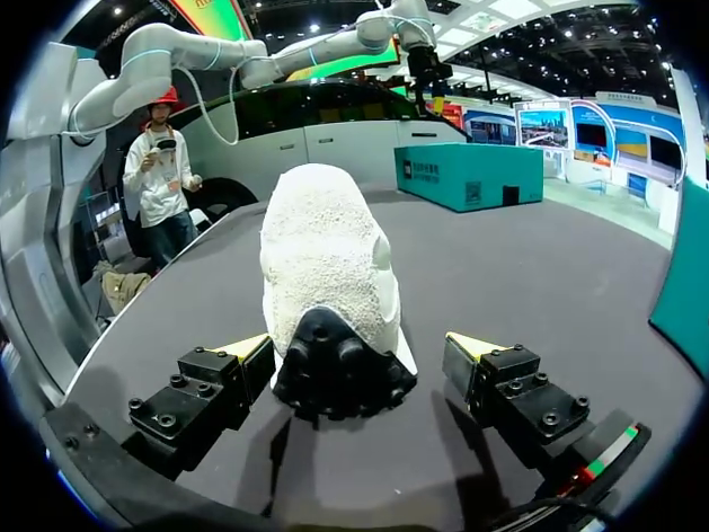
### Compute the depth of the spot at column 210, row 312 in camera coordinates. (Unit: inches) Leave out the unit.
9.1

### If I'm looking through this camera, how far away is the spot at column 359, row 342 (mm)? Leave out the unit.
90

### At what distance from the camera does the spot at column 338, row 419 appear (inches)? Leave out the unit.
4.6

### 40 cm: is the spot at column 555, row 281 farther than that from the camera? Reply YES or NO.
NO.

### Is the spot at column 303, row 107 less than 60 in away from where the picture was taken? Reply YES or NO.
NO.

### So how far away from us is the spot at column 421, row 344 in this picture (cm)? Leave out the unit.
16.3

